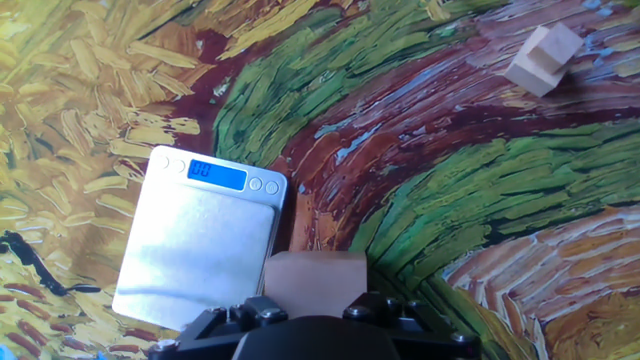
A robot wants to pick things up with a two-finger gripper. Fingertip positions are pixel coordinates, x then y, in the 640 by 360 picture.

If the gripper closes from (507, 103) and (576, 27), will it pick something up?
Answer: Yes

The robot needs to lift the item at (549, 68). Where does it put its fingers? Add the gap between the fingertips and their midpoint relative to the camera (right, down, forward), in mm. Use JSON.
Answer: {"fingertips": [[509, 32], [574, 92]], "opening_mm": 56, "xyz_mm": [141, -73, 292]}

